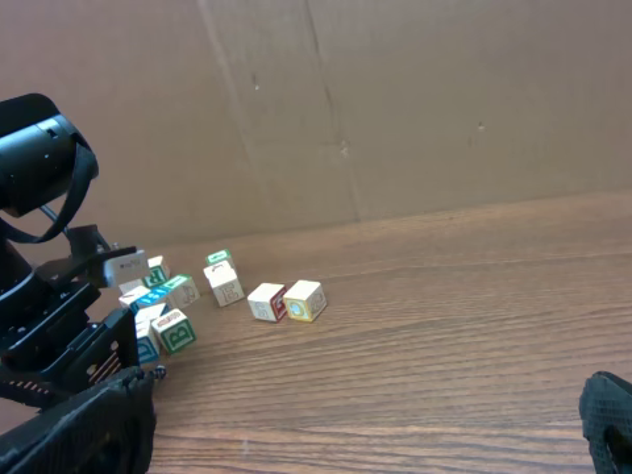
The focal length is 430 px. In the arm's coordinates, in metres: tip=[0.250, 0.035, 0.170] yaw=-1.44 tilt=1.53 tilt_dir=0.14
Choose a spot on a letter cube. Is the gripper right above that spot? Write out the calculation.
Letter cube: at (304, 298)
Spot straight below the gripper: below the picture
Error right in the picture ~ -0.109 m
Error up in the picture ~ 0.289 m
Picture right, in the arm's axes = (cos(yaw), sin(yaw)) = (cos(-1.44), sin(-1.44)) = (0.130, -0.991)
Picture up, in the arm's axes = (-sin(yaw), cos(yaw)) = (0.991, 0.130)
Move = error right * picture right + error up * picture up = -0.109 * (0.130, -0.991) + 0.289 * (0.991, 0.130) = (0.272, 0.146) m
Goal = tip + move = (0.250, 0.035) + (0.272, 0.146) = (0.522, 0.181) m
Length of the move = sqrt(0.272**2 + 0.146**2) = 0.309 m
Lined up (within 0.02 m)? 0.309 >= 0.02, so no
